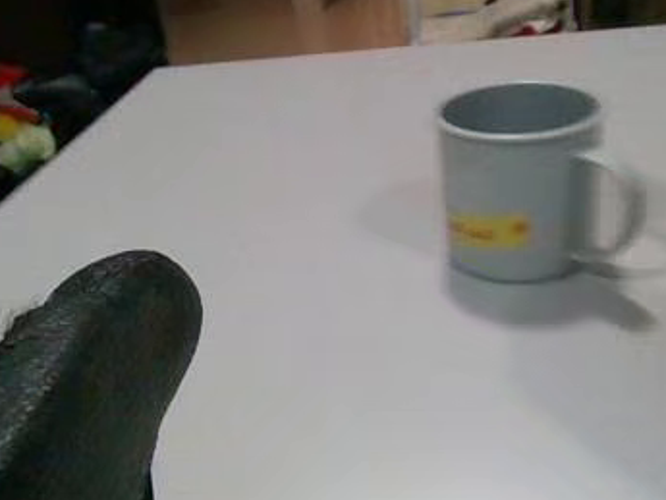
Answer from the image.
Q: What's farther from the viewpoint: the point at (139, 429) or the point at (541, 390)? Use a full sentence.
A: Between the point at (139, 429) and the point at (541, 390), the greater distance from the camera belongs to the point at (541, 390).
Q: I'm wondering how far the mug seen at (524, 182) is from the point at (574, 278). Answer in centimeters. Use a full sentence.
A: The actual distance between the point at (574, 278) and the mug seen at (524, 182) is close to 6 cm.
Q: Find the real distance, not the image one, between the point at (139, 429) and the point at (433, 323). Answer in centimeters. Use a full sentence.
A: The 3D distance between the point at (139, 429) and the point at (433, 323) comes to 28 cm.
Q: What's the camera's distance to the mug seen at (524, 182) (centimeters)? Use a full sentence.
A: The depth of the mug seen at (524, 182) is 34 cm.
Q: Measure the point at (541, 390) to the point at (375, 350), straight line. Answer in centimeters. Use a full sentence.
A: Measured in 3D, the distance from the point at (541, 390) to the point at (375, 350) is 8 cm.
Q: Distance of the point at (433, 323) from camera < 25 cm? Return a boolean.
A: false
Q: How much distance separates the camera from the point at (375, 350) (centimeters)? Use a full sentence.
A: The estimated depth of the point at (375, 350) from the camera is 35 cm.
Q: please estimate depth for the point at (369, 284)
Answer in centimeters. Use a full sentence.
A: From where the picture was taken, the point at (369, 284) is about 40 cm away.
